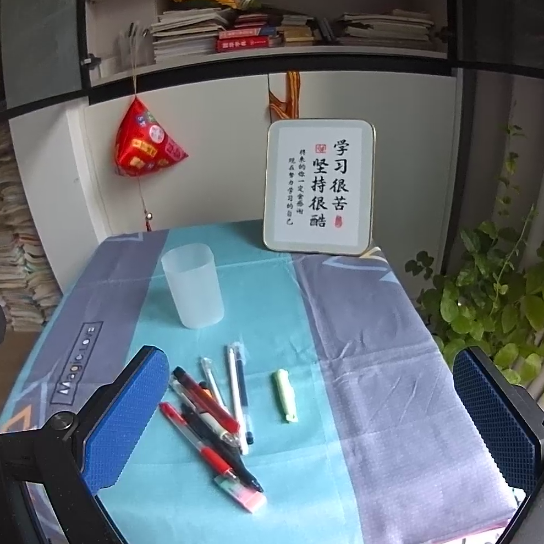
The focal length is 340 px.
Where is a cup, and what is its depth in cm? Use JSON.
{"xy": [191, 272], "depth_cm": 39.5}
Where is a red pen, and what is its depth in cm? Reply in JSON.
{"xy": [205, 403], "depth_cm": 31.5}
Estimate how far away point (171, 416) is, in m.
0.308
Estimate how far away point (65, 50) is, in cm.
57.8
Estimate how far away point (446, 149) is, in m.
0.910
